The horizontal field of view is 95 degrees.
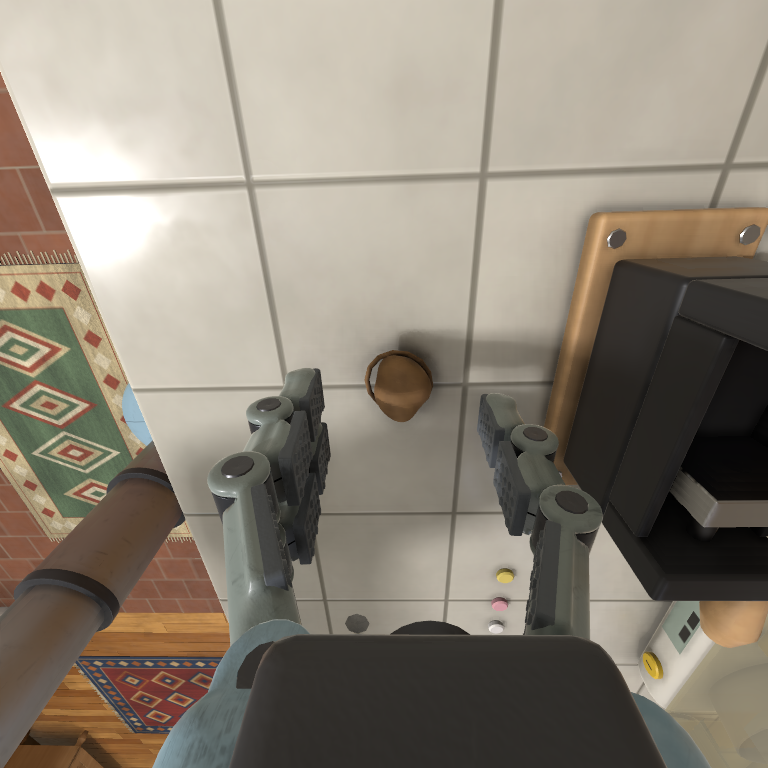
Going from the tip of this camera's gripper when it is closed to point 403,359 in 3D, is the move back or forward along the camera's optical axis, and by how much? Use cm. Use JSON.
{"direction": "forward", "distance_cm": 2.2}

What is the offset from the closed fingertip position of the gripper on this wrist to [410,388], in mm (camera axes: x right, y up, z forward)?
(5, 14, 21)

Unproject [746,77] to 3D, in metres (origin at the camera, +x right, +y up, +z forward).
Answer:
(0.136, 0.115, 0.133)

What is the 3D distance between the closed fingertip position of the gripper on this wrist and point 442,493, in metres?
0.110

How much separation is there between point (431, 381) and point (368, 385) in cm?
3.2

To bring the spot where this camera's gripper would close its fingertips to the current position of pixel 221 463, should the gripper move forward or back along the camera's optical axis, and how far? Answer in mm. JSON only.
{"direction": "back", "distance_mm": 55}

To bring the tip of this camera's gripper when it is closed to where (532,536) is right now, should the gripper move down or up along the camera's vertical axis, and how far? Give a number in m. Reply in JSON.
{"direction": "down", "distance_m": 0.028}

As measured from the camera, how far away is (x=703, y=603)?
0.171m

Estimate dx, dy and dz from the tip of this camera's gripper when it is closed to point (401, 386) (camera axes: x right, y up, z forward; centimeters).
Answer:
(0.1, 1.5, 2.1)

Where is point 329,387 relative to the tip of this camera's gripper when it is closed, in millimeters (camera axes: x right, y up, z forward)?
(-38, 14, 53)

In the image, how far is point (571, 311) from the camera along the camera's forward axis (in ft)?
0.559

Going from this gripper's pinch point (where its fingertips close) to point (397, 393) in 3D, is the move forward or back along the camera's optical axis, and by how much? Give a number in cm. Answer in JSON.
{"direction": "forward", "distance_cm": 2.1}

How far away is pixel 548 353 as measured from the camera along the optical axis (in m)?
0.186

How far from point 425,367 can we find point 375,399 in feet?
0.102

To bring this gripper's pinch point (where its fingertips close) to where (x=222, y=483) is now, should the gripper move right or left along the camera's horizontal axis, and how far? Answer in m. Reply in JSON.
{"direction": "left", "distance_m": 0.046}

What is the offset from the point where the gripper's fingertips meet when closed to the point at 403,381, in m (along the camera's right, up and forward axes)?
(0.002, 0.017, 0.020)

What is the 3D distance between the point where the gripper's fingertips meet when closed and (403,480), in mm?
97

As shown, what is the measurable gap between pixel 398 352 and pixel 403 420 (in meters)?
0.033

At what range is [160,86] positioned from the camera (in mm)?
137

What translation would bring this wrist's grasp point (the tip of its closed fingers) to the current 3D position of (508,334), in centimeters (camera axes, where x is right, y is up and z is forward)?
(5.7, 4.1, 3.7)
